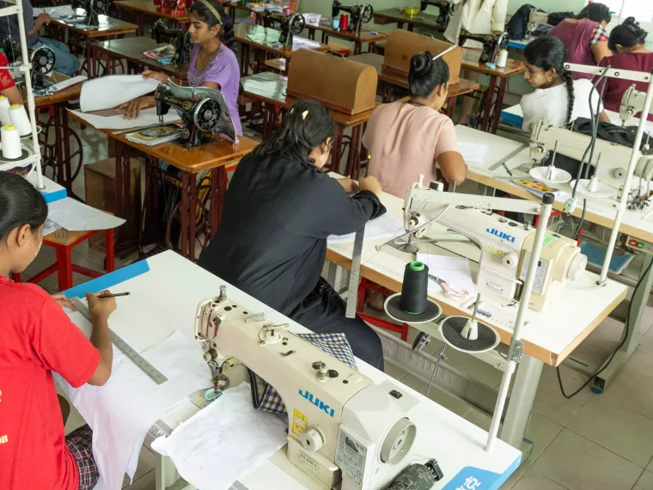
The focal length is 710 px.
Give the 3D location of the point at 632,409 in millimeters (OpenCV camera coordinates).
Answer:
(1324, 710, 3202)

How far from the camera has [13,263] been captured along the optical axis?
5.30ft

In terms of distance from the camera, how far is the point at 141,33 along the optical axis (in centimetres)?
610

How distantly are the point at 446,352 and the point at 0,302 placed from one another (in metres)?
1.98

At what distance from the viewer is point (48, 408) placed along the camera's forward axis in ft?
5.33

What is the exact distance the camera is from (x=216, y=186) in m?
3.47

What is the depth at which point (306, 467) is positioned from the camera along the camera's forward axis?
1.53m

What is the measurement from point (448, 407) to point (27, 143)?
2.05m

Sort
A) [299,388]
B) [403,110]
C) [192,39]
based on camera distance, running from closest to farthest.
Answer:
[299,388], [403,110], [192,39]

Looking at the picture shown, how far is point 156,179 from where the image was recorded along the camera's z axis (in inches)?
141

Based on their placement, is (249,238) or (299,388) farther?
(249,238)

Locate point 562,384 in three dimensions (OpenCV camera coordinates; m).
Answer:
(1.06, 0.63, 3.30)

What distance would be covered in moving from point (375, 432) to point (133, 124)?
8.40 feet

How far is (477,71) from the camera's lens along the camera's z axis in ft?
18.6

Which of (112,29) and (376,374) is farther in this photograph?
(112,29)

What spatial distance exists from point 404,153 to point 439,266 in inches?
28.2

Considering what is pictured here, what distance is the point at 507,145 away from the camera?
375 centimetres

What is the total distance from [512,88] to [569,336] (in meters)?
5.41

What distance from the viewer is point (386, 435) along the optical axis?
4.52 feet

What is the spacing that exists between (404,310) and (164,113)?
2.21 m

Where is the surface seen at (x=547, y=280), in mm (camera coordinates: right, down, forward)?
(657, 105, 2171)

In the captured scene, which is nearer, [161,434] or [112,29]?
[161,434]

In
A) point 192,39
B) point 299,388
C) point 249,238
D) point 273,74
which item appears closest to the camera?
point 299,388
